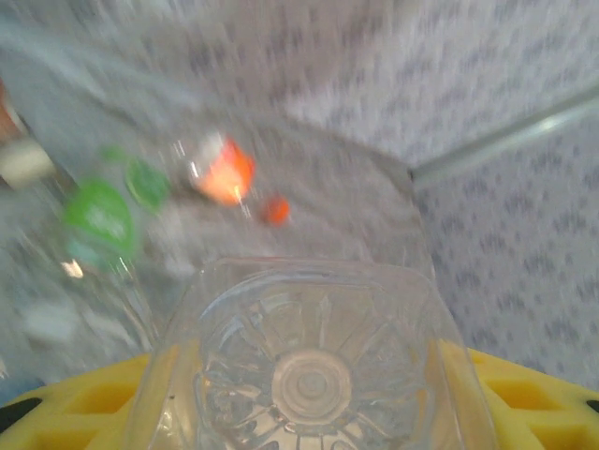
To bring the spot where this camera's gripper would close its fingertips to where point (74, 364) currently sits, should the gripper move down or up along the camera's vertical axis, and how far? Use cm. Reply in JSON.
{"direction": "down", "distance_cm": 6.5}

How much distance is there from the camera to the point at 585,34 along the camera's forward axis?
473 mm

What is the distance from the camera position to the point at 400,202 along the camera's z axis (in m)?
0.694

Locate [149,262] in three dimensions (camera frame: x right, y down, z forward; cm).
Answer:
(-13.7, 3.3, 32.4)

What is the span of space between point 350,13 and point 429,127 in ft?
1.048

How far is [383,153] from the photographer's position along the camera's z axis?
0.708 m

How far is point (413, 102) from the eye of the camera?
55.8 cm

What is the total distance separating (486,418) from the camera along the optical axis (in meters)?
0.057

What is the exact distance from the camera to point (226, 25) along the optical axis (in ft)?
1.204

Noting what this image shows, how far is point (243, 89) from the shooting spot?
1.524 feet

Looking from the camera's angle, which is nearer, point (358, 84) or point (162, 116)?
point (162, 116)

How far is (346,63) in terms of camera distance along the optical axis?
450 millimetres

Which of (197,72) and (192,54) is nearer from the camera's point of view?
(192,54)

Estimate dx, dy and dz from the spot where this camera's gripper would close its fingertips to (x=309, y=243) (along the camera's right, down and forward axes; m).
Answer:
(0.006, -0.012, 0.387)

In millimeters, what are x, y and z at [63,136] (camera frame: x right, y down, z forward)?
(-202, -75, 305)

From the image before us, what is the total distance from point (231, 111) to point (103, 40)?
5.93 inches

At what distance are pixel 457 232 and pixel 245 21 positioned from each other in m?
0.579

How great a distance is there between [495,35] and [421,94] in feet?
0.392

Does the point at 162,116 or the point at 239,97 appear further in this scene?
the point at 239,97

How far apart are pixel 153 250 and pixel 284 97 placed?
278 millimetres

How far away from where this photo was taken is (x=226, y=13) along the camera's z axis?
1.161 feet

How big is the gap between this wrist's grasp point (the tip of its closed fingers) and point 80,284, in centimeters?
25.6

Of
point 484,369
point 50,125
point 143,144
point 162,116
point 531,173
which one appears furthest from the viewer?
point 531,173

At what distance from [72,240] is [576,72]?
693 millimetres

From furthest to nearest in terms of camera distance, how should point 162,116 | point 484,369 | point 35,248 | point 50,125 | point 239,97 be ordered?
point 239,97 > point 162,116 > point 50,125 > point 35,248 > point 484,369

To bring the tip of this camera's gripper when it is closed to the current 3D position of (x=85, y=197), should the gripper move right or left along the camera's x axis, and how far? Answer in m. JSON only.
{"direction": "left", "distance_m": 0.153}

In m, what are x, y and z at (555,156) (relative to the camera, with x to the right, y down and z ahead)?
(0.441, -0.122, 0.638)
